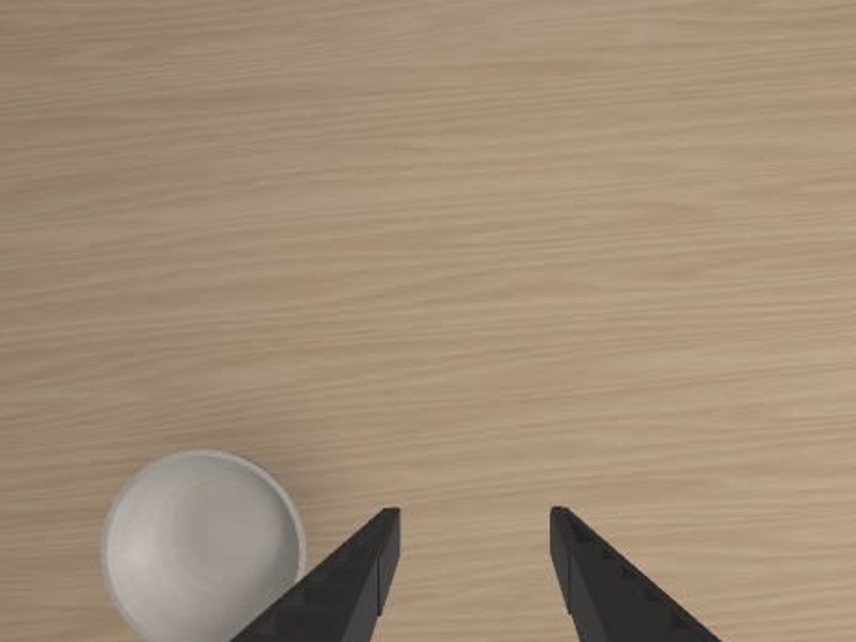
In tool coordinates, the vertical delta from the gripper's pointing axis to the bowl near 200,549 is 2.3 inches down.
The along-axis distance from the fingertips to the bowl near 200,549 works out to 4.1 inches.
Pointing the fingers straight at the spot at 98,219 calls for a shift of 7.8 inches left and 4.4 inches up.
